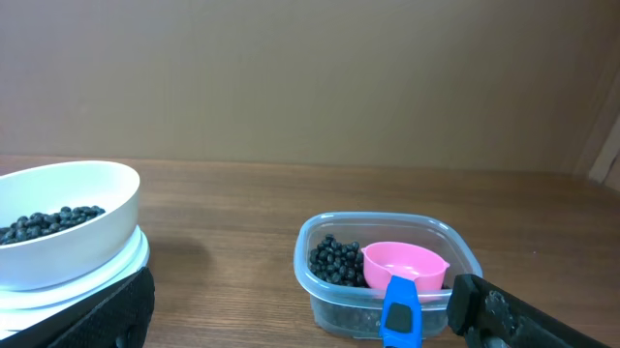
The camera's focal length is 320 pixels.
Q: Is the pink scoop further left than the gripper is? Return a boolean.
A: false
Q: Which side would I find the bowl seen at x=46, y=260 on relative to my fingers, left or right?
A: Looks like left.
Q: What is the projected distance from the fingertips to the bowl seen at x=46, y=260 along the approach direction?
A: 0.128 m from the fingertips.
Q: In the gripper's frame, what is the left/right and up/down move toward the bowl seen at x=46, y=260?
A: It's 0.213 m left and 0.099 m down in the gripper's frame.
